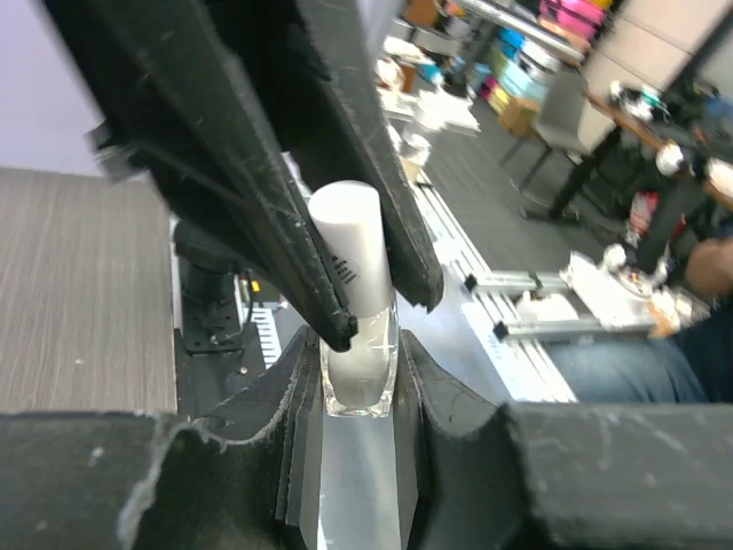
**Point (377, 146) — depth (cm)?**
10.0 centimetres

**Which is further off, point (148, 452) or point (335, 390)?**
point (335, 390)

**Tell me the distance from the viewpoint to point (293, 360). Give it in cm.**
11.0 centimetres

**Depth of point (523, 446) from the viewer (cm)?**
3.6 centimetres

**Could you check if point (407, 105) is closer to the camera than 83 centimetres?**
no

**How far does the camera sit from point (83, 277) (cm)?**
55.6 centimetres

